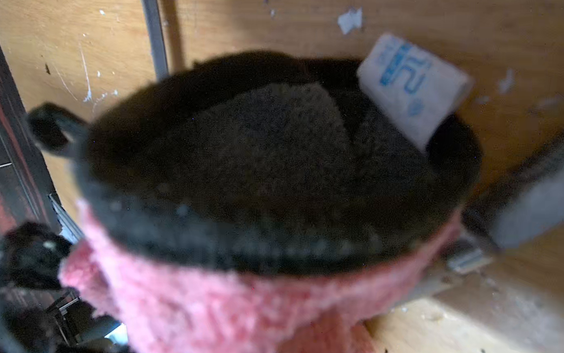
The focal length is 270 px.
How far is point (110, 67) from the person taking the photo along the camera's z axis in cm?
18.3

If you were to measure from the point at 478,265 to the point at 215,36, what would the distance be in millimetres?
115

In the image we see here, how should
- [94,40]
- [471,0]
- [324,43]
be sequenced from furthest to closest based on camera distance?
[94,40] > [324,43] > [471,0]

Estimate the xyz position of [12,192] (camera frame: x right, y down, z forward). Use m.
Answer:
(-0.542, 0.029, 0.505)

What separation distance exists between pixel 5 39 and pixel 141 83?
0.373 metres

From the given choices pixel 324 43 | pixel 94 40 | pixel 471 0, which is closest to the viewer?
pixel 471 0

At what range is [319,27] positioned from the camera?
0.086 metres

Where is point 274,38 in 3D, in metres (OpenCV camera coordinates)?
(-0.003, -0.044, 0.097)

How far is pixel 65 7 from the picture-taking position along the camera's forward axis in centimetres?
19.9

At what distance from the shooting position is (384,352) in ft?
0.366

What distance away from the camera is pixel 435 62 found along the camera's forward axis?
7.0 centimetres

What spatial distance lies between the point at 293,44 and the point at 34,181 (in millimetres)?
682

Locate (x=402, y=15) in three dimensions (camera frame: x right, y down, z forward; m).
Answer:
(0.030, -0.038, 0.074)

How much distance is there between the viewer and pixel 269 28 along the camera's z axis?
9.7 cm

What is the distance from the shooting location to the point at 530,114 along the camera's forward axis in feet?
0.215

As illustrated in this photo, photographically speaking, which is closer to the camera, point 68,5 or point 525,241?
point 525,241

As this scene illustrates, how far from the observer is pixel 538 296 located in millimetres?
75

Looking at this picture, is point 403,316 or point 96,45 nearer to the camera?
point 403,316

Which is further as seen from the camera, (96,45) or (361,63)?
(96,45)

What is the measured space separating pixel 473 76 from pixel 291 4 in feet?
0.179

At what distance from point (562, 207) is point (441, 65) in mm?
39

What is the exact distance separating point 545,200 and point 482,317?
39mm

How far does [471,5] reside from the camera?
66mm
